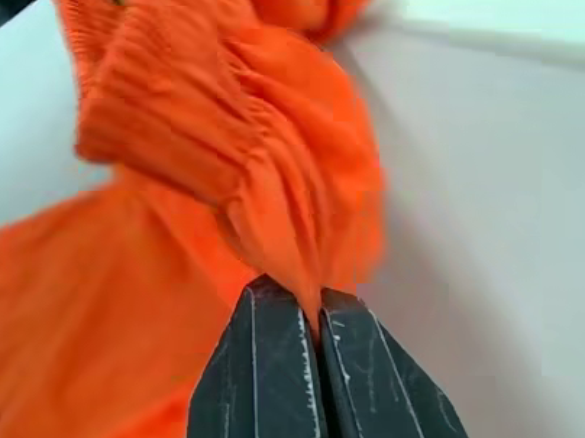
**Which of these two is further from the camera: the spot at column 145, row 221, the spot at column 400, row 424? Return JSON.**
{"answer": "spot at column 145, row 221"}

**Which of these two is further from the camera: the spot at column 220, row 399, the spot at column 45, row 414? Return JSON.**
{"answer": "spot at column 45, row 414"}

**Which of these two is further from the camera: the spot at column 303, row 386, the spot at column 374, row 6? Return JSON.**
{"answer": "spot at column 374, row 6"}

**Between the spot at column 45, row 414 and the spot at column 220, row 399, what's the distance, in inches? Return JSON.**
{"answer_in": 7.9}

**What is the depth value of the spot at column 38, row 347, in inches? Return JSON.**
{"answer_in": 10.2}

